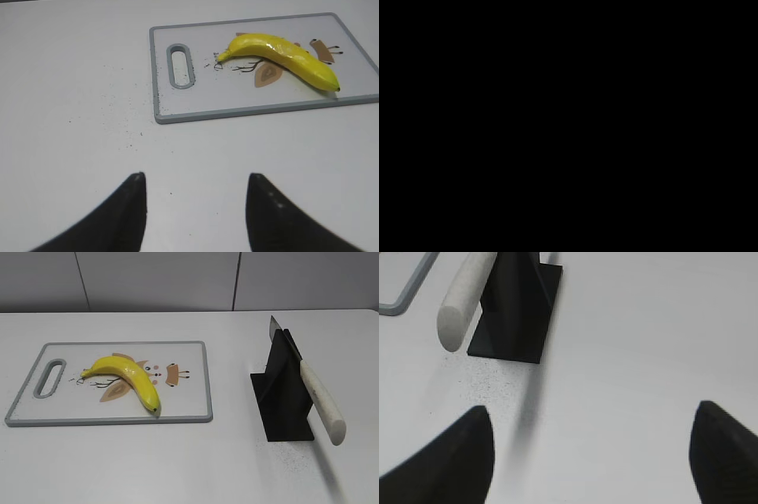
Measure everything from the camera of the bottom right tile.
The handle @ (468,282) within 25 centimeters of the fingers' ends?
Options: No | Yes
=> Yes
